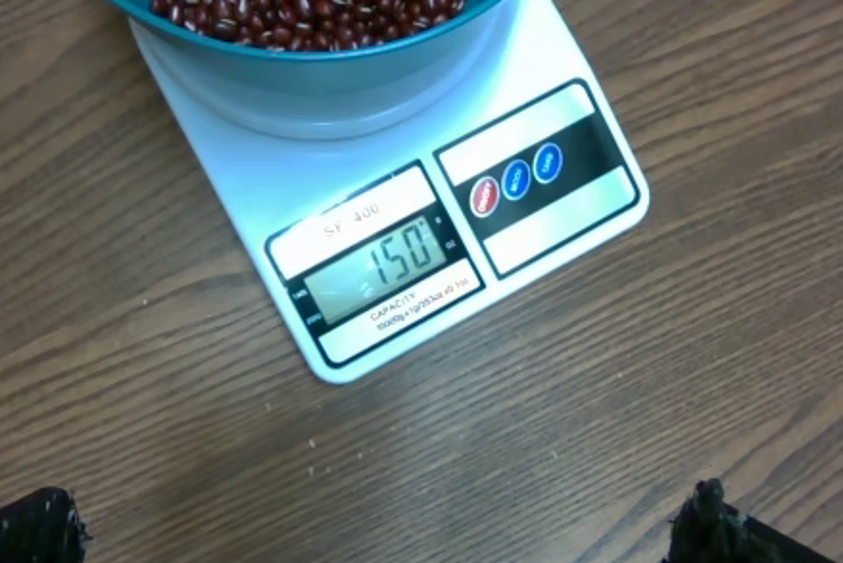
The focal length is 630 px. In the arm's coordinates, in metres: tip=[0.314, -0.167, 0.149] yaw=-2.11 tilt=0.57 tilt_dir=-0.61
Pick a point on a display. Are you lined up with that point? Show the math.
Display: pixel (398, 256)
Going straight down, the gripper lands at: (363, 435)
Gap right in the picture ≈ 0.011 m
Gap up in the picture ≈ 0.069 m
Picture right, in the arm's axes = (cos(yaw), sin(yaw)) = (cos(-2.11), sin(-2.11)) = (-0.513, -0.858)
Picture up, in the arm's axes = (-sin(yaw), cos(yaw)) = (0.858, -0.513)
Move = gap right * picture right + gap up * picture up = 0.011 * (-0.513, -0.858) + 0.069 * (0.858, -0.513) = (0.054, -0.045) m
Target = tip + move = (0.314, -0.167) + (0.054, -0.045) = (0.368, -0.212) m
Distance to move = sqrt(0.054^2 + (-0.045)^2) = 0.070 m
Lined up (within 0.02 m)? 0.070 >= 0.02, so no
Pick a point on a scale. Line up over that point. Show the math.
Scale: pixel (408, 206)
Going straight down, the gripper lands at: (363, 435)
Gap right in the picture ≈ 0.015 m
Gap up in the picture ≈ 0.087 m
Picture right, in the arm's axes = (cos(yaw), sin(yaw)) = (cos(-2.11), sin(-2.11)) = (-0.513, -0.858)
Picture up, in the arm's axes = (-sin(yaw), cos(yaw)) = (0.858, -0.513)
Move = gap right * picture right + gap up * picture up = 0.015 * (-0.513, -0.858) + 0.087 * (0.858, -0.513) = (0.067, -0.058) m
Target = tip + move = (0.314, -0.167) + (0.067, -0.058) = (0.381, -0.225) m
Distance to move = sqrt(0.067^2 + (-0.058)^2) = 0.089 m
Already lined up (within 0.02 m)? 0.089 >= 0.02, so no
